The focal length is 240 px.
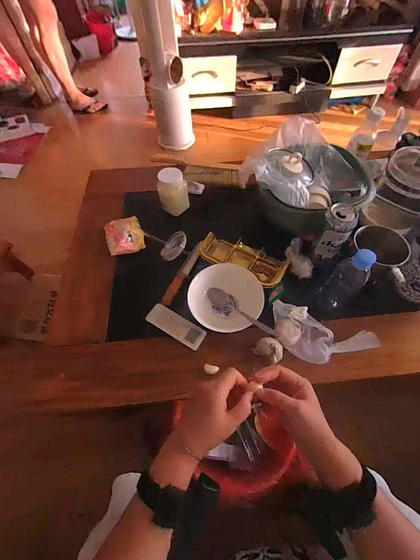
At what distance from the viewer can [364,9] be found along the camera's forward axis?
5.377ft

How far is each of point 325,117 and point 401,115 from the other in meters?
0.860

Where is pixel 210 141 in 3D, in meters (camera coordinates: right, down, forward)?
(0.003, -0.943, 1.664)

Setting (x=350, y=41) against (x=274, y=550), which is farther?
(x=350, y=41)

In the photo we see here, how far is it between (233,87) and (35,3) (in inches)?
46.69

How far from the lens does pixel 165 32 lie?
116.0cm

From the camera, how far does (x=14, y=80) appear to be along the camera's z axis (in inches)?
63.87

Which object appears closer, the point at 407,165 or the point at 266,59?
the point at 407,165

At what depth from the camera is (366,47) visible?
1.499 meters

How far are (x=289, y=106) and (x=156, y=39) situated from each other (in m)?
0.994

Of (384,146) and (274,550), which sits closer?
(274,550)

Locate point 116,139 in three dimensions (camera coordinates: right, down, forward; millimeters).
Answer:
(-817, -1241, 2173)

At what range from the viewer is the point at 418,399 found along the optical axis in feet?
2.341

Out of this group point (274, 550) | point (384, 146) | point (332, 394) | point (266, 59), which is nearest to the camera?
point (274, 550)

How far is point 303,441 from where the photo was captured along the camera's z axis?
1.063ft

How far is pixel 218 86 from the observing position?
5.228 feet

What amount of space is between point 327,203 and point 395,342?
43.9 centimetres

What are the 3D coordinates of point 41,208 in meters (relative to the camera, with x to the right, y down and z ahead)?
(-1.149, -0.488, 1.697)

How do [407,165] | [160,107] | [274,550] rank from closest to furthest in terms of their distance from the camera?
[274,550], [407,165], [160,107]

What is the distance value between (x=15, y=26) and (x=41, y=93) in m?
0.347

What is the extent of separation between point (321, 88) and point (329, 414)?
6.594 ft

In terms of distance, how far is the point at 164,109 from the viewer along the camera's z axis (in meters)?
1.396

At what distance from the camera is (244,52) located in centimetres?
149.4
